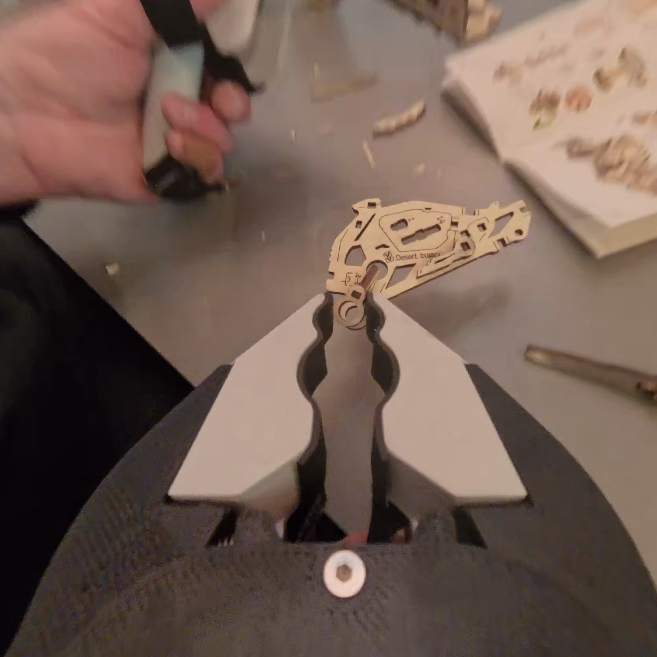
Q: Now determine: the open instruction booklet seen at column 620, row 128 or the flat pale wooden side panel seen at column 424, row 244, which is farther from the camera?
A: The open instruction booklet, it's more distant.
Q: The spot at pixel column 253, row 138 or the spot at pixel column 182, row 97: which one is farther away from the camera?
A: The spot at pixel column 253, row 138.
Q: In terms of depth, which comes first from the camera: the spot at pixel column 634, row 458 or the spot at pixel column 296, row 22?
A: That would be the spot at pixel column 634, row 458.
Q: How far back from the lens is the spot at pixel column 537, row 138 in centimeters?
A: 20.8 centimeters or so.
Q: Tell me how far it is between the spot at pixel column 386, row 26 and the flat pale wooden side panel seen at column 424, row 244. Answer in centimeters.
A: 27.4 centimeters
